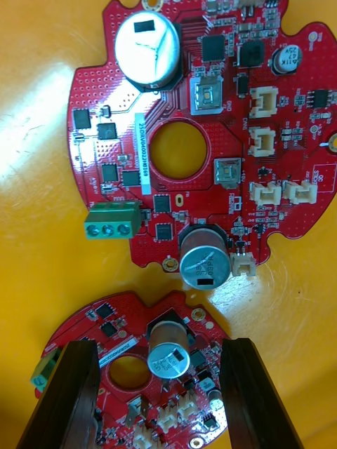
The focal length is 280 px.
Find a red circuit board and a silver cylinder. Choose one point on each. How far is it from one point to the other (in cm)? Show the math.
Red circuit board: at (228, 133), depth ≈ 8.7 cm
Silver cylinder: at (203, 257), depth ≈ 8.5 cm
Difference in the image plane ≈ 4.0 cm
Depth difference = 8.7 − 8.5 = 0.2 cm
Straight-line distance = √(difference in the image plane² + depth difference²) = √(4.0² + 0.2²) = 4.0 cm
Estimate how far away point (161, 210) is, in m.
0.10
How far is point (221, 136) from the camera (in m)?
0.09
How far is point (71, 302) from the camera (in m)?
0.12
